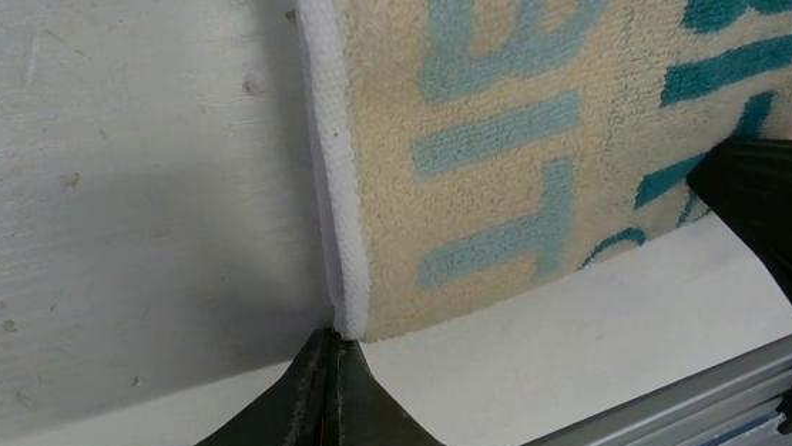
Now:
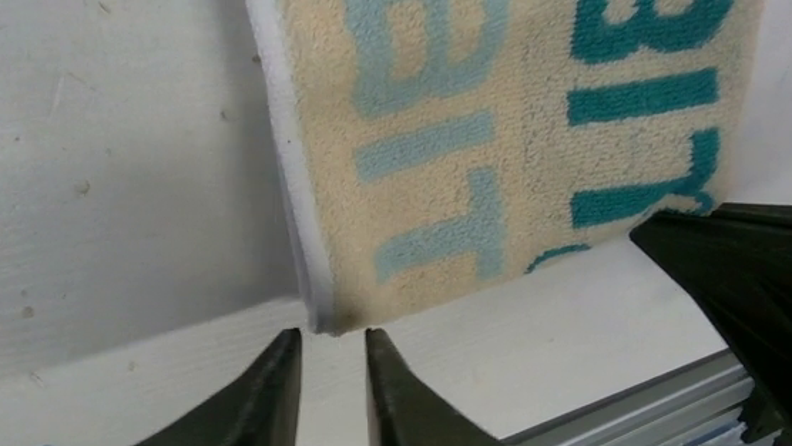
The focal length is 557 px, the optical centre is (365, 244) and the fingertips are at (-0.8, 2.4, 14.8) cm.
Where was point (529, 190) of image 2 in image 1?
[602, 179]
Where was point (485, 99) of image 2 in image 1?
[573, 78]
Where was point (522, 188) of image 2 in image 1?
[596, 178]
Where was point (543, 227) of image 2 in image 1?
[608, 215]
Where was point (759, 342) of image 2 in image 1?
out of view
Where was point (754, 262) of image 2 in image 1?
out of view
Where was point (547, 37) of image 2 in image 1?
[658, 1]
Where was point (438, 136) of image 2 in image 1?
[514, 124]
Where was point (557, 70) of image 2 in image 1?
[663, 42]
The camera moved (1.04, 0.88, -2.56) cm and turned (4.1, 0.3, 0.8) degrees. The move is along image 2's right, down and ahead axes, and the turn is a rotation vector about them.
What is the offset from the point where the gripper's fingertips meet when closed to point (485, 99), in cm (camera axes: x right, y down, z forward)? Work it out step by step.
In image 1: (573, 78)
Lens distortion: small
With the camera's turn undone = (573, 78) rotated by (-4.1, -0.3, -0.8) degrees = (564, 118)
Disparity in x = 564 − 485 = 79 px
Pixels from centre = 564 − 365 = 199 px
Depth = (focal length × move right − pixels from centre × move ahead) / disparity = (557 × 1.04 − 199 × (-2.56)) / 79 = (579.28 − (-509.44)) / 79 = 1088.72 / 79 = 13.8 cm
Right of the camera = (x − centre x) × depth / focal length = (485 − 365) × 13.8 / 557 = 3.0 cm
Down from the camera = (y − centre y) × depth / focal length = (99 − 244) × 13.8 / 557 = -3.6 cm
Offset = (right, down, depth) − fingertips = (3.0, -3.6, 13.8) − (-0.8, 2.4, 14.8) = (3.8, -6.0, -1.0) cm
Is that point where the fingertips would close? no
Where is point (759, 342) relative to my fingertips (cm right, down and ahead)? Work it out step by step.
In image 1: out of view, so can't triangulate
Estimated depth ≈ 17.0 cm
Right of the camera ≈ 12.2 cm
Down from the camera ≈ 3.1 cm
Offset = (right, down, depth) − fingertips = (12.2, 3.1, 17.0) − (-0.8, 2.4, 14.8) = (13.0, 0.7, 2.2) cm
Is that point where the fingertips would close? no
